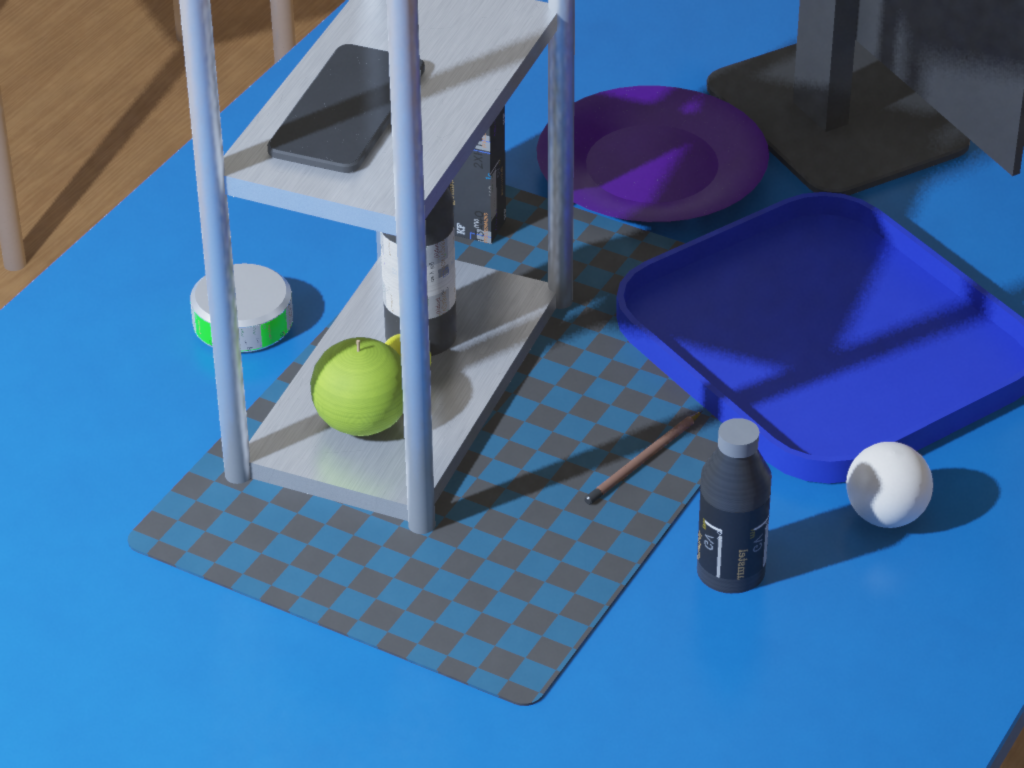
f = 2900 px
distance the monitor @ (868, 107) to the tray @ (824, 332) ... 0.33 meters
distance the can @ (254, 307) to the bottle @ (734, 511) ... 0.49 meters
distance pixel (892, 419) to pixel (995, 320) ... 0.16 meters
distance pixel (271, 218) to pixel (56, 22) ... 1.58 meters
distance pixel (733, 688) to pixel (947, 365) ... 0.41 meters
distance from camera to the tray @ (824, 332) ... 2.45 meters
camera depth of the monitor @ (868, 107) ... 2.69 meters
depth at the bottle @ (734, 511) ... 2.16 meters
